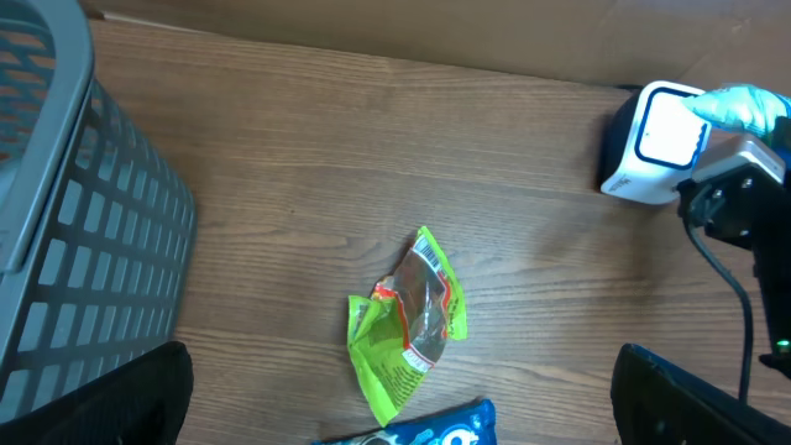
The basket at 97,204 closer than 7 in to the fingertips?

No

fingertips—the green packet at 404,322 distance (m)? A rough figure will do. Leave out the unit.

0.32

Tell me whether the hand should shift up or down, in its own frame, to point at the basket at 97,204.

down

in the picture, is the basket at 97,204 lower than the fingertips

No

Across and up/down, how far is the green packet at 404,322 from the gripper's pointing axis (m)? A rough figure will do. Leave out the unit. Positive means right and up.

0.01, -0.20

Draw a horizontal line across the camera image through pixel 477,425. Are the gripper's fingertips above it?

Yes

